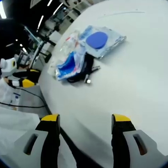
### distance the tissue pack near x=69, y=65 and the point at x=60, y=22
~4.474 metres.

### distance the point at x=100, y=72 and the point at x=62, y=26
~4.495 metres.

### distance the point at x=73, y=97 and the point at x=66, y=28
~4.437 metres.

